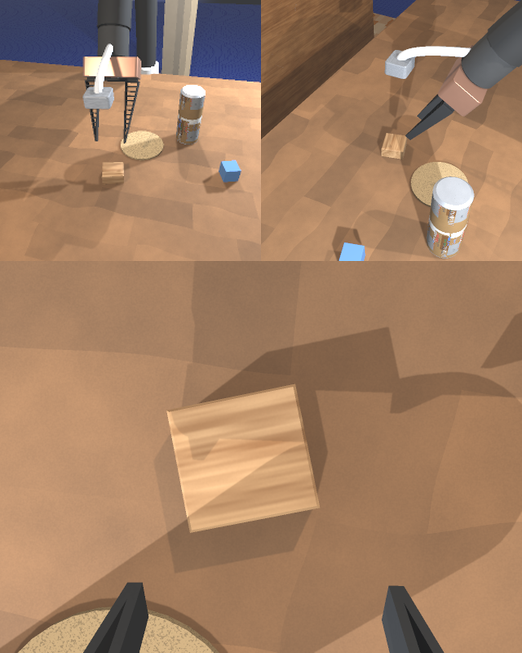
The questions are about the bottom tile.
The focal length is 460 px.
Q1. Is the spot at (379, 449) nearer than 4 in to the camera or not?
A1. No

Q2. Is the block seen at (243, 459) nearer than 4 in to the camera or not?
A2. No

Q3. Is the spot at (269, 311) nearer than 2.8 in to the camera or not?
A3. No

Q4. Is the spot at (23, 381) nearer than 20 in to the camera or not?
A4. Yes

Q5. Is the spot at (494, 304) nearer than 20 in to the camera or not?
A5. Yes

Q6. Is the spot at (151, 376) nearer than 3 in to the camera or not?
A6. No

